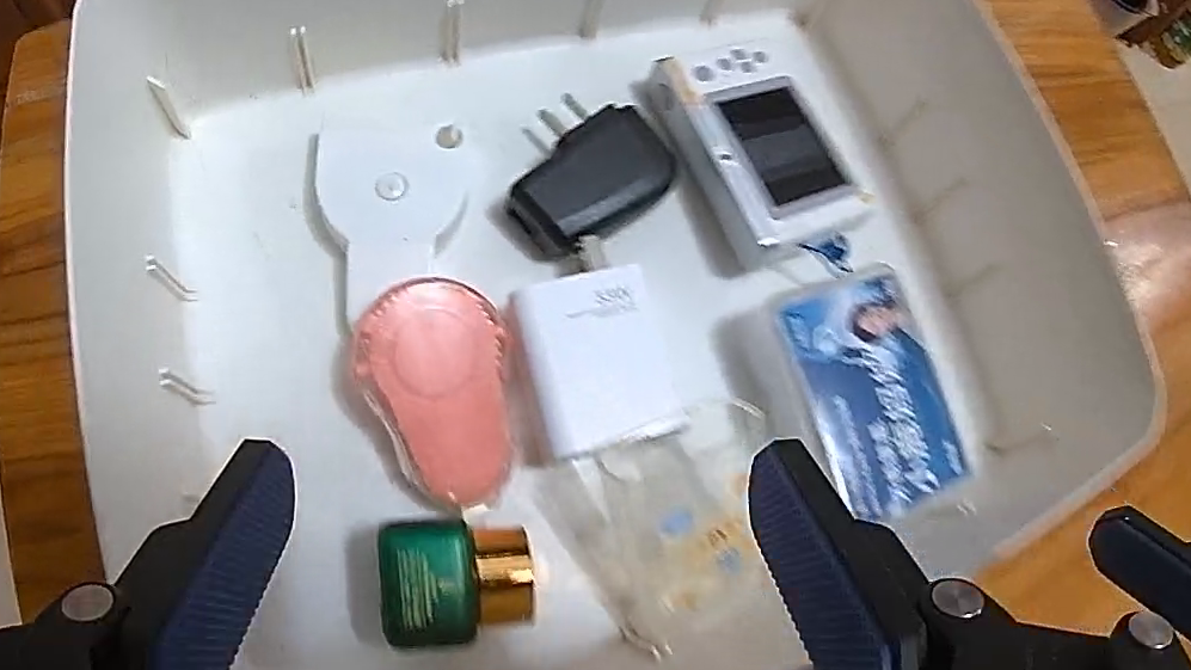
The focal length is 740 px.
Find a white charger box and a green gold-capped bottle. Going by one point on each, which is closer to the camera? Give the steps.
White charger box: at (597, 369), depth: about 21.9 cm
Green gold-capped bottle: at (448, 584), depth: about 18.0 cm
Compare the depths: 18.0 < 21.9
Closer to the camera: green gold-capped bottle
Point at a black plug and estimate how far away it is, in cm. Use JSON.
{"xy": [591, 184], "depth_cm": 24.7}
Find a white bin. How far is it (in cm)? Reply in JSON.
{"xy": [1039, 130], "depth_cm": 21.1}
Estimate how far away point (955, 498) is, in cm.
20.6
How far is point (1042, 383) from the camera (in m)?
0.227
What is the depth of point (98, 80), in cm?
18.7
